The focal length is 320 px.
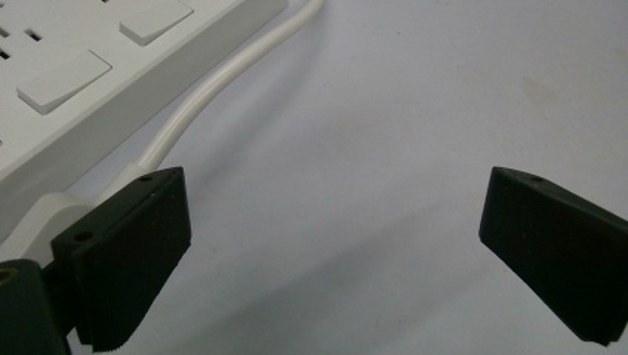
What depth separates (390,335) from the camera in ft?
0.398

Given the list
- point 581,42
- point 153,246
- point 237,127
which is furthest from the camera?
point 581,42

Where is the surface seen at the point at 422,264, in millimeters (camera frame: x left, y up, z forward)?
(-46, -36, 135)

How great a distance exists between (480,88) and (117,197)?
18.4 cm

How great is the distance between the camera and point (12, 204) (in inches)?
4.29

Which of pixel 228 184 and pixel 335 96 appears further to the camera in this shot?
pixel 335 96

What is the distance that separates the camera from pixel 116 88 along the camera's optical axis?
0.395 feet

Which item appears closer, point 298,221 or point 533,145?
point 298,221

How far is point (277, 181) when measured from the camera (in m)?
0.140

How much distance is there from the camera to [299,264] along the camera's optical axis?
0.127 metres

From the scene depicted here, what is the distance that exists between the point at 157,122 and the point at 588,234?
0.504 feet

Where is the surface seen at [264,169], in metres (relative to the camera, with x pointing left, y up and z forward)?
(0.022, 0.004, 0.142)

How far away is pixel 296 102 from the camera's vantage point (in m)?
0.158

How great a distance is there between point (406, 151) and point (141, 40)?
12.5 centimetres

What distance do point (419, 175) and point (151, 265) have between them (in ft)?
0.389

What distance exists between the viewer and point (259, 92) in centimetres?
15.8

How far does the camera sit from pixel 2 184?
10.2 cm

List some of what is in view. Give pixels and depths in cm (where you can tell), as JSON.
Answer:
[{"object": "cable", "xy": [224, 82]}, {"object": "power strip", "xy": [91, 82], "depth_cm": 11.9}]
